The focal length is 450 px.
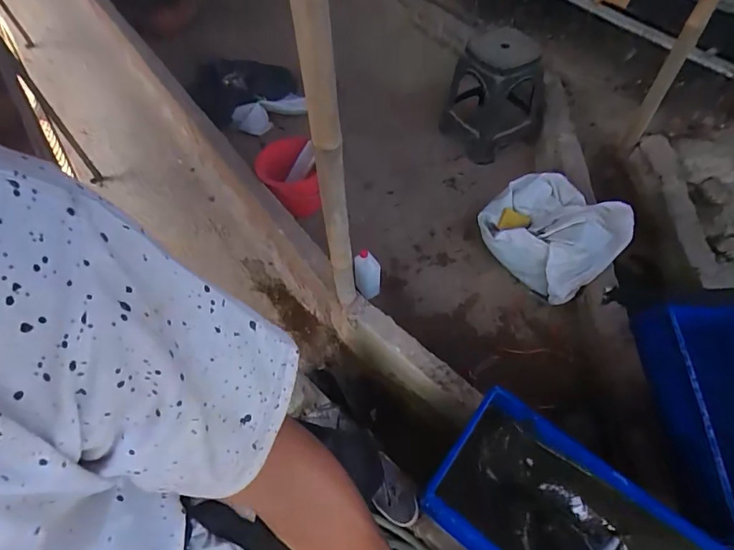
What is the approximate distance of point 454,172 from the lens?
7.253 ft

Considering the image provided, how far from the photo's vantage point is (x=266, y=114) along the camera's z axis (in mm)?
2154

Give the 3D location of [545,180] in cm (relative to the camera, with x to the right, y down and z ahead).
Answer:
(68.7, -36.4, 172.0)

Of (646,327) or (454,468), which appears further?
(646,327)

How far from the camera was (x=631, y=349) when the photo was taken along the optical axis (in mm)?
1441

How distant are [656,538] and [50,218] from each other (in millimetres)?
1291

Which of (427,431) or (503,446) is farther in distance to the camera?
(427,431)

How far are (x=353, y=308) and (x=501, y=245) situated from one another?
64.3 cm

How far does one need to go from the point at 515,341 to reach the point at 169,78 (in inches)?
79.12

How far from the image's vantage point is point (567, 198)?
1.72 meters

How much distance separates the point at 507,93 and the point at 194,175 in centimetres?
144.6

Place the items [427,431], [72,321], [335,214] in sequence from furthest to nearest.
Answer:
[427,431] > [335,214] > [72,321]

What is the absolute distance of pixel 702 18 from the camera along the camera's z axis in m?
1.65

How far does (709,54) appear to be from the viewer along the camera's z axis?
6.832 ft

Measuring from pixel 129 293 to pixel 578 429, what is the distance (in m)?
1.59

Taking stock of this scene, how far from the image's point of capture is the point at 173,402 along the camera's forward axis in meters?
0.18

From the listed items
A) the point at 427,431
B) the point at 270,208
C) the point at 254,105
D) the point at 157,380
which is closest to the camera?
the point at 157,380

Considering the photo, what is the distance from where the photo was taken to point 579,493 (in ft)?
3.58

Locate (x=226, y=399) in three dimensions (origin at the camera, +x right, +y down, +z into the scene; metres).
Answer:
(-0.076, 0.068, 0.242)

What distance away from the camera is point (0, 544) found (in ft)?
0.52

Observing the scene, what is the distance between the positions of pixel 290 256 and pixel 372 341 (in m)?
0.48

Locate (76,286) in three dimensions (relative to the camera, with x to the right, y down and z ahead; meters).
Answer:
(-0.093, 0.004, 0.143)
